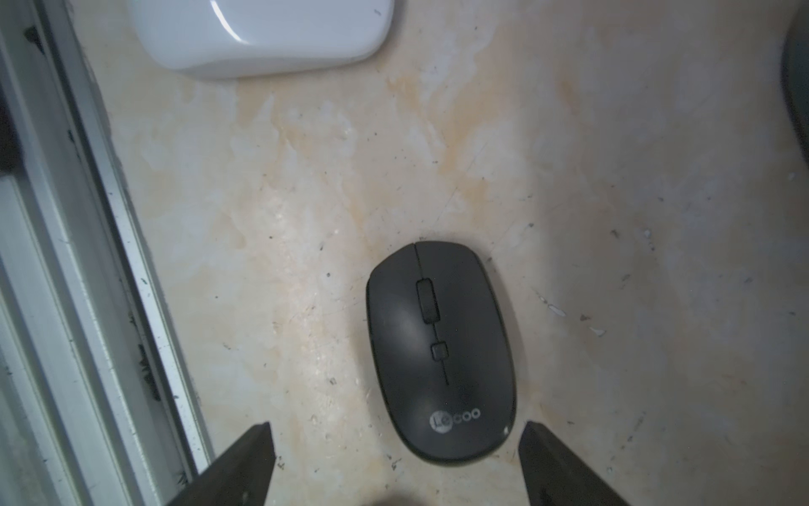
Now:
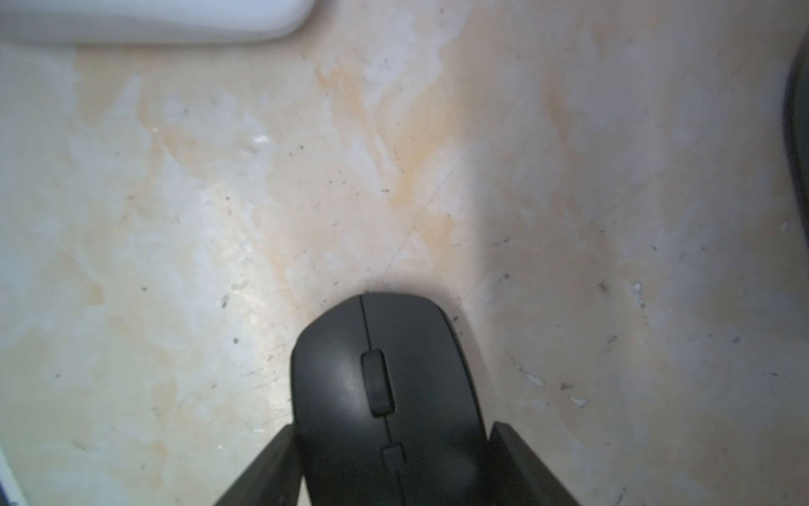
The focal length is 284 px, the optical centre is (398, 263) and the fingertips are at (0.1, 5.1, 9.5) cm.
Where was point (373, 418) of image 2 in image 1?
[424, 324]
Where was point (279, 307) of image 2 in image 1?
[358, 250]
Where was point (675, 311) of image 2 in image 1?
[684, 254]
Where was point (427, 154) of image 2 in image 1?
[467, 133]
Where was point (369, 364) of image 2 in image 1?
[422, 288]
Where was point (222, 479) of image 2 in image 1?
[317, 378]
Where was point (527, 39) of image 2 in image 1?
[543, 40]
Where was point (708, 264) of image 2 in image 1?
[715, 212]
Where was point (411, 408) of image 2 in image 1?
[452, 319]
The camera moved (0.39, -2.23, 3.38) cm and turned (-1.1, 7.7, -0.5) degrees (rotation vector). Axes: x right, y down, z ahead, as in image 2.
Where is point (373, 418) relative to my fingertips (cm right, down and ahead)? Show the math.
In image 1: (424, 324)
Lens distortion: small
With the camera's turn undone = (424, 324) rotated by (1.1, -7.7, 0.5) degrees = (385, 318)
Shift in y = 318 - 418 = -100 px
Pixels from centre = 318 - 263 = 55 px
Depth = (focal length × move down - pixels from centre × move ahead) / shift = (284 × (-2.23) - 55 × 3.38) / (-100) = (-633.32 - 185.9) / (-100) = -819.22 / (-100) = 8.2 cm
Right of the camera ≈ -0.7 cm
Down from the camera ≈ 4.2 cm
Offset = (right, down, depth) - fingertips = (-0.7, 4.2, 8.2) - (0.1, 5.1, 9.5) = (-0.8, -0.9, -1.3) cm
Is that point where the fingertips would close? maybe
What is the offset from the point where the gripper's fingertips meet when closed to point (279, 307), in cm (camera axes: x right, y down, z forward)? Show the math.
In image 1: (358, 250)
Lens distortion: small
With the camera's turn undone = (358, 250) rotated by (1.1, -7.7, 0.5) degrees = (318, 244)
Shift in y = 244 - 307 = -63 px
Pixels from centre = 244 - 263 = -19 px
Depth = (focal length × move down - pixels from centre × move ahead) / shift = (284 × (-2.23) - (-19) × 3.38) / (-63) = (-633.32 - (-64.22)) / (-63) = -569.1 / (-63) = 9.0 cm
Right of the camera = (x - centre x) × depth / focal length = (279 - 398) × 9.0 / 284 = -3.8 cm
Down from the camera = (y - centre y) × depth / focal length = (307 - 263) × 9.0 / 284 = 1.4 cm
Offset = (right, down, depth) - fingertips = (-3.8, 1.4, 9.0) - (0.1, 5.1, 9.5) = (-3.9, -3.7, -0.5) cm
Is that point where the fingertips would close? no
